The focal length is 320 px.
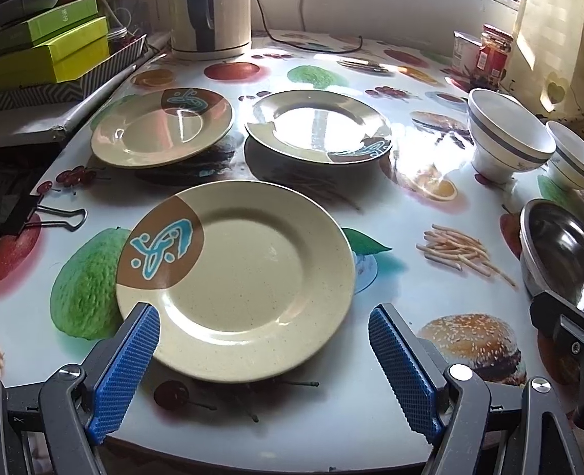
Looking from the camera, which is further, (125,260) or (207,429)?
(125,260)

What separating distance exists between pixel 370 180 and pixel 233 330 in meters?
0.174

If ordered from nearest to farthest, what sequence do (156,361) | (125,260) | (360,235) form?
1. (156,361)
2. (125,260)
3. (360,235)

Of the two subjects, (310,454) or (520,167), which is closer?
(310,454)

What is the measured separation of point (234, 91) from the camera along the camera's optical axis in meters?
0.363

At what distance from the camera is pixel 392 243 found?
0.224 meters

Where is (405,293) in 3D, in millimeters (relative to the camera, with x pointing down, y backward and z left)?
(37, -198, -76)

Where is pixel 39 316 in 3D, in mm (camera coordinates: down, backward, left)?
(57, -156, 168)

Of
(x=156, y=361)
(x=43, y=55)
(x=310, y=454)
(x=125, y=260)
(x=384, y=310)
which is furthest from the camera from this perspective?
(x=43, y=55)

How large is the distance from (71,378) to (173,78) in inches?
17.10

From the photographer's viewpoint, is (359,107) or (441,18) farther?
(441,18)

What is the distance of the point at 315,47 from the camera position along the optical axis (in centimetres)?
52.5

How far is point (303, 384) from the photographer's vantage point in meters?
0.156

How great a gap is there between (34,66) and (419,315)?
0.569m

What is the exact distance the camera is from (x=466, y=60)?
0.506m

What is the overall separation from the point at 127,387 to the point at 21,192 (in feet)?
2.285

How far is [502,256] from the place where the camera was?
22.5 cm

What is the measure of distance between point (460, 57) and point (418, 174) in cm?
46.4

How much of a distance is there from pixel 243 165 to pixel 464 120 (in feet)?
1.079

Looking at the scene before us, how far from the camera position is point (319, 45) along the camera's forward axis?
0.536 meters

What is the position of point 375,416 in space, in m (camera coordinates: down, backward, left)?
(0.096, -0.146, -0.047)

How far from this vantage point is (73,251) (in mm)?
194

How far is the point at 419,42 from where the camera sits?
0.631 meters
